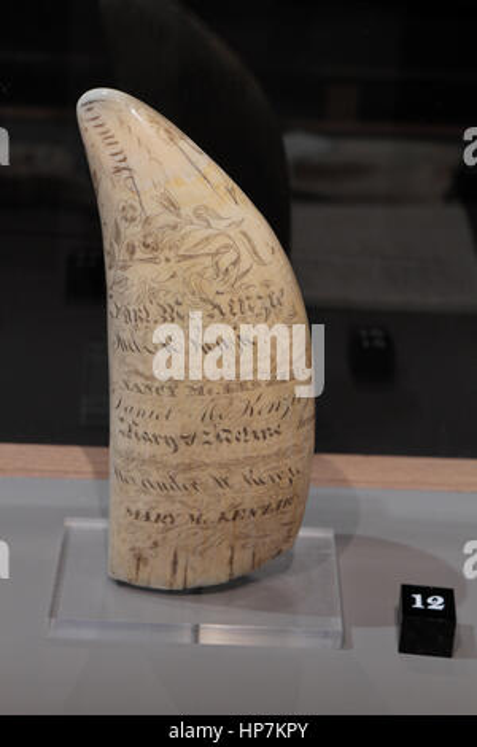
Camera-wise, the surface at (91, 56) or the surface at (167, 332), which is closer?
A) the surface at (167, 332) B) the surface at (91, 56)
A)

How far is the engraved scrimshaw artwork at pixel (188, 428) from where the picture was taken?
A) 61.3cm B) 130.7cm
A)

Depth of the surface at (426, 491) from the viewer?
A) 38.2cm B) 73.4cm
B)

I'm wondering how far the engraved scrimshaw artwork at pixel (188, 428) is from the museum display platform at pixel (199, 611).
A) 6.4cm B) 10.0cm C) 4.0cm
A)

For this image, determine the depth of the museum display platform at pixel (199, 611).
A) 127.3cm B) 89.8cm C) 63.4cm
C)

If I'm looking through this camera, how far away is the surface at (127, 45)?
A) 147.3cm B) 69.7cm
B)

